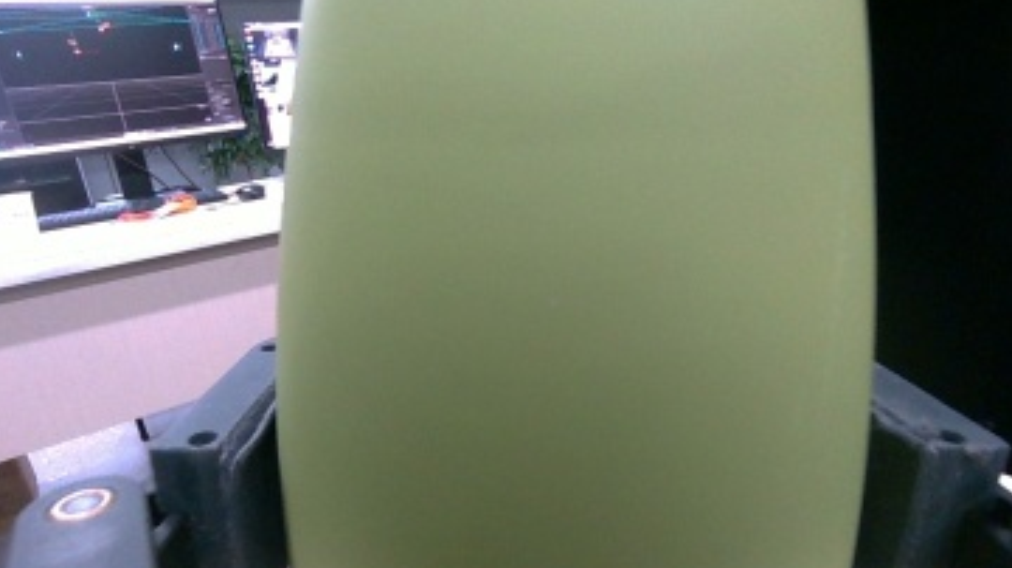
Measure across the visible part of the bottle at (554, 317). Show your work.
Physical span ≈ 5.9 cm
Opposite edges: (279, 317), (872, 317)
Span in pixels = 872 - 279 = 593 px
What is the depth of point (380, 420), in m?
0.06
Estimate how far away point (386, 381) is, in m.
0.06
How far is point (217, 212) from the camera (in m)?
1.41
